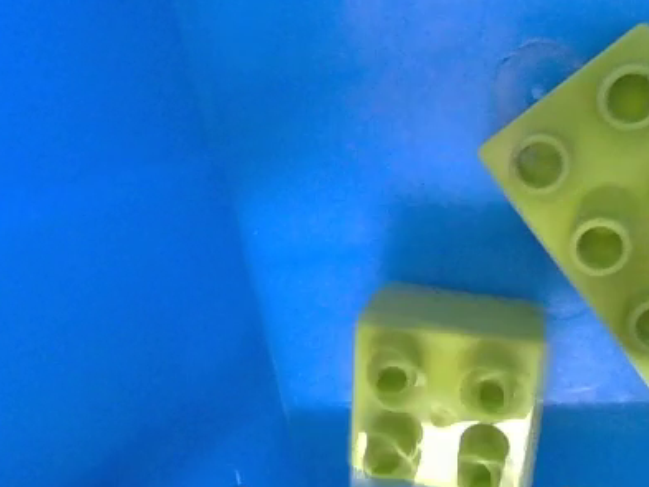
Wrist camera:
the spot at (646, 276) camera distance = 98 mm
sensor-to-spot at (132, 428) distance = 101 mm
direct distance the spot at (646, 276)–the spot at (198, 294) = 77 mm
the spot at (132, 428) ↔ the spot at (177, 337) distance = 18 mm
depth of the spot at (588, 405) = 118 mm
